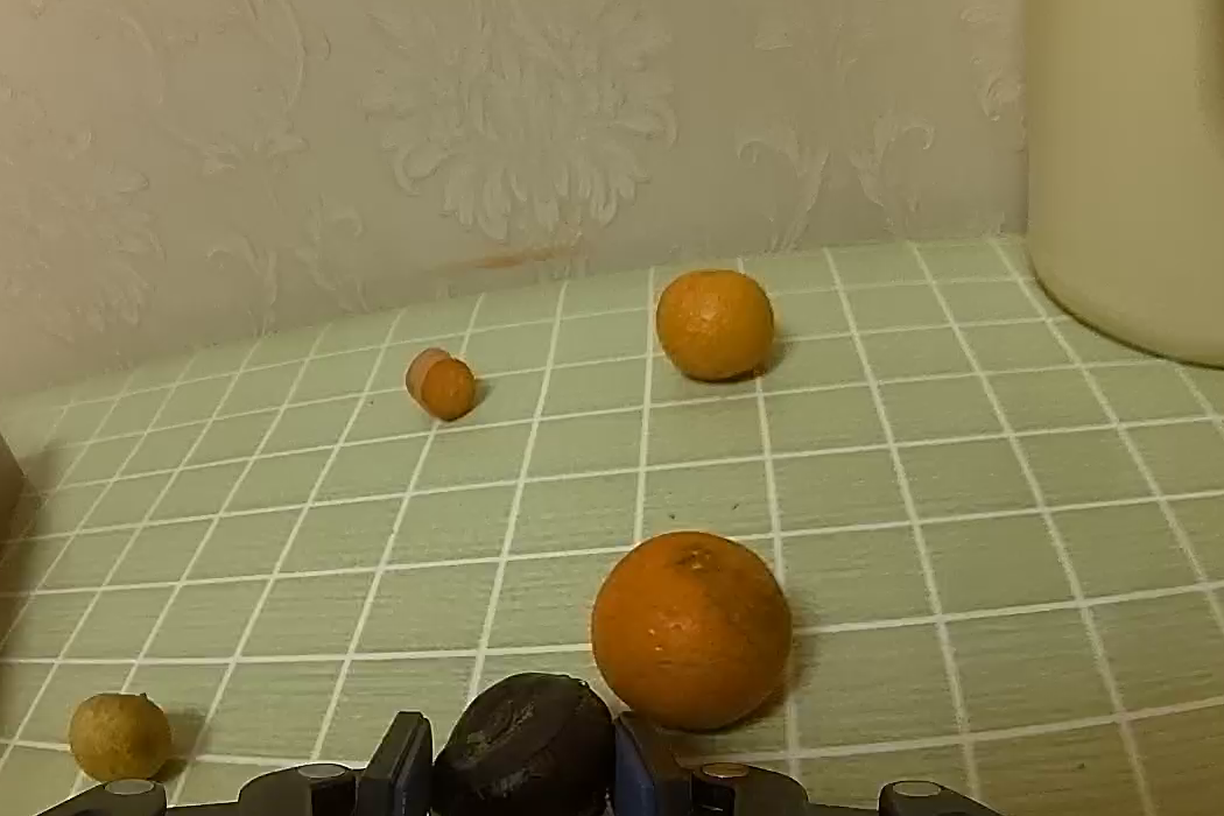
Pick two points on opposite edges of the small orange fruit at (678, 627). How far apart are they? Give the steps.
Physical size ≈ 4.1 cm
Opposite edges: (592, 611), (788, 649)
Size in pixels = sqrt((788 - 592)^2 + (649 - 611)^2) = 200 px
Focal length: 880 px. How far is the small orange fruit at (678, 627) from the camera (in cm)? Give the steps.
Depth = focal length * physical size / size in pixels = 880 * 4.1 / 200 = 18.0 cm
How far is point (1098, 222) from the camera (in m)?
0.23
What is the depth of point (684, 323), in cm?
27.2
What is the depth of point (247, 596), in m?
0.26
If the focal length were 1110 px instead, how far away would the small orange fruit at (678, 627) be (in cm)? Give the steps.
Depth = focal length * physical size / size in pixels = 1110 * 4.1 / 200 = 22.8 cm
